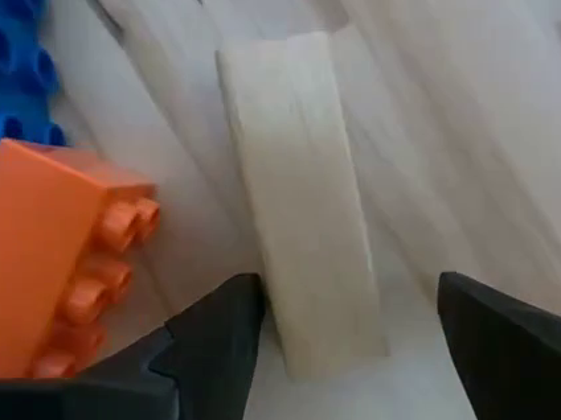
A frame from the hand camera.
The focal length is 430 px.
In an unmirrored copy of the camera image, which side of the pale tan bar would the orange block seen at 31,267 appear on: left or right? left
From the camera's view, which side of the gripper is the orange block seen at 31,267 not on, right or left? right
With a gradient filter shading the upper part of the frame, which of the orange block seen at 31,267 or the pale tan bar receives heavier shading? the pale tan bar
